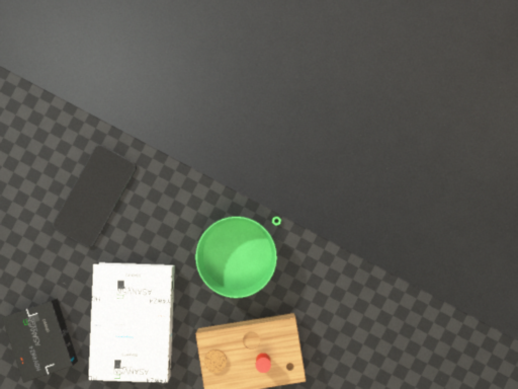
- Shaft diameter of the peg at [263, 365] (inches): 0.9
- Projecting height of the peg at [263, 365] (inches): 1.2
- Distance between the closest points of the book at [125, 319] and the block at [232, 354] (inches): 1.7
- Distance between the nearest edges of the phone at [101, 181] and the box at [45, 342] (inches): 3.8
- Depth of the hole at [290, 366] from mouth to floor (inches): 0.4
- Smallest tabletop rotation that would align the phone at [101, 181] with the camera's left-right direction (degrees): 61
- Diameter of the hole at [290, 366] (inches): 0.5
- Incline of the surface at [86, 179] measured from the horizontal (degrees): 0
